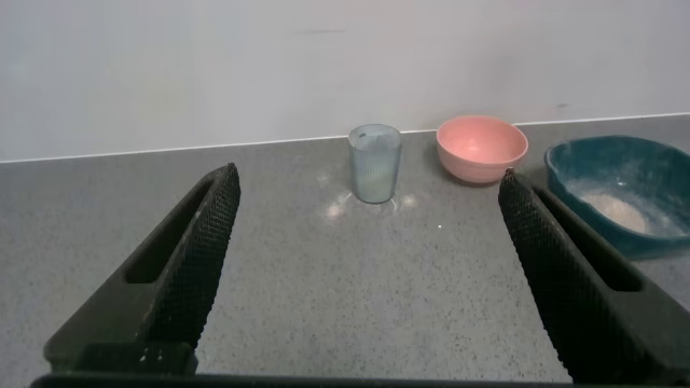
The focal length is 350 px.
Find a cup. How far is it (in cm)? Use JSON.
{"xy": [374, 163], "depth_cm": 50.5}
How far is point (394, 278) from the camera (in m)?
0.47
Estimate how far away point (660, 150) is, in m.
0.52
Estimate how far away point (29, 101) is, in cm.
67.7
